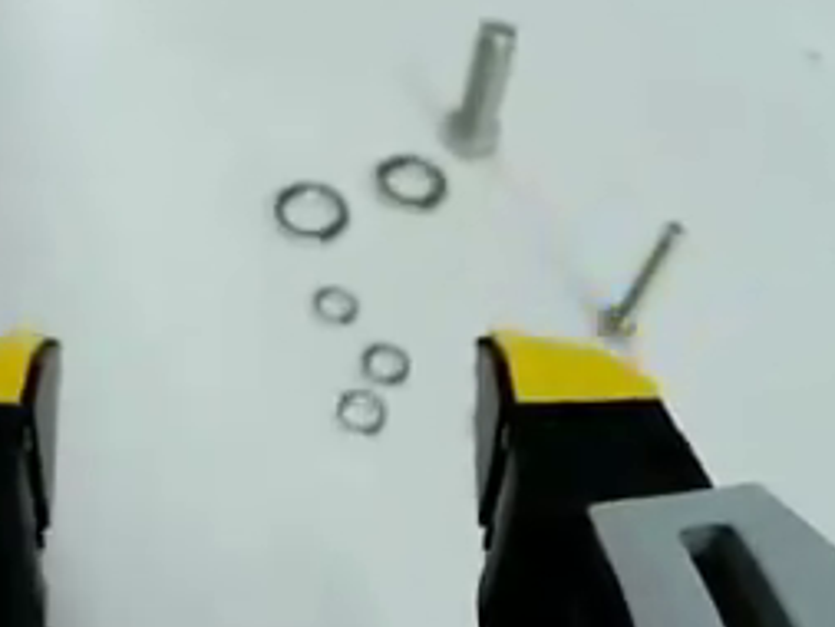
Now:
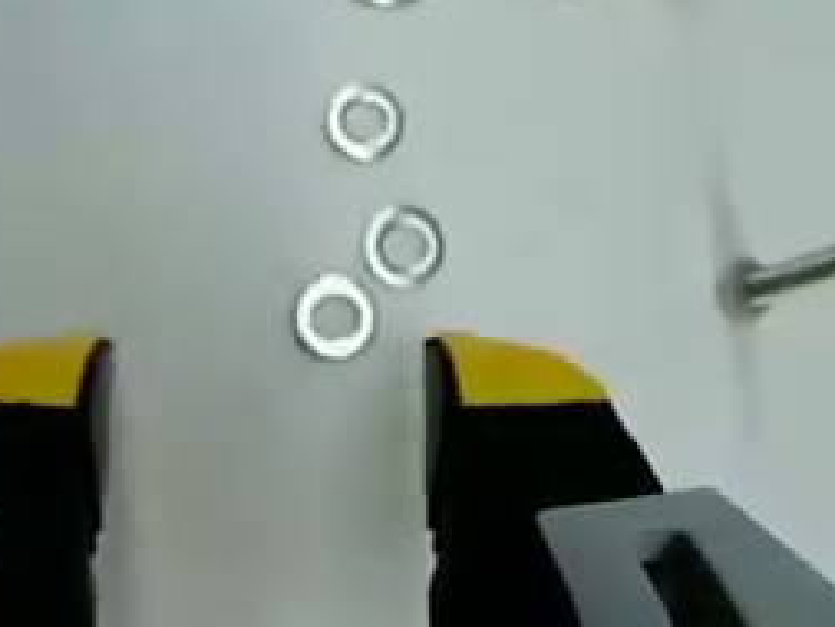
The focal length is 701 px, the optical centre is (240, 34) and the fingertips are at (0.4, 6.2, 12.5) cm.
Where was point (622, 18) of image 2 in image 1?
[469, 212]
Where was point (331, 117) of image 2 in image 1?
[311, 309]
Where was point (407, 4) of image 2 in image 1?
[333, 240]
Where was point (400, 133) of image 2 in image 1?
[357, 307]
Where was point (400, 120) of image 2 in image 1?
[354, 301]
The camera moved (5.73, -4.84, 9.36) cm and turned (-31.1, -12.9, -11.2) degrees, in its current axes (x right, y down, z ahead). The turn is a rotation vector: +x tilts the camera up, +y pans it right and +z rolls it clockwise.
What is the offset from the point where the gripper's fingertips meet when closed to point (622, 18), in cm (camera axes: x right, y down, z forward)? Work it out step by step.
Same point in image 1: (469, 212)
Lens distortion: too large to triangulate
Estimated depth ≈ 18.0 cm
Right of the camera ≈ 10.9 cm
Down from the camera ≈ -0.5 cm
Offset = (right, down, depth) − fingertips = (10.9, -0.5, 18.0) − (0.4, 6.2, 12.5) = (10.5, -6.7, 5.5) cm
Between the fingers? no
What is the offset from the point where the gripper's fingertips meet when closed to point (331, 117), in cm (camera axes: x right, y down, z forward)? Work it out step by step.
Same point in image 1: (311, 309)
Lens distortion: too large to triangulate
Estimated depth ≈ 17.0 cm
Right of the camera = (x − centre x) × depth / focal length = (331 − 240) × 17.0 / 701 = 2.2 cm
Down from the camera = (y − centre y) × depth / focal length = (117 − 34) × 17.0 / 701 = 2.0 cm
Offset = (right, down, depth) − fingertips = (2.2, 2.0, 17.0) − (0.4, 6.2, 12.5) = (1.8, -4.2, 4.5) cm
Between the fingers? no
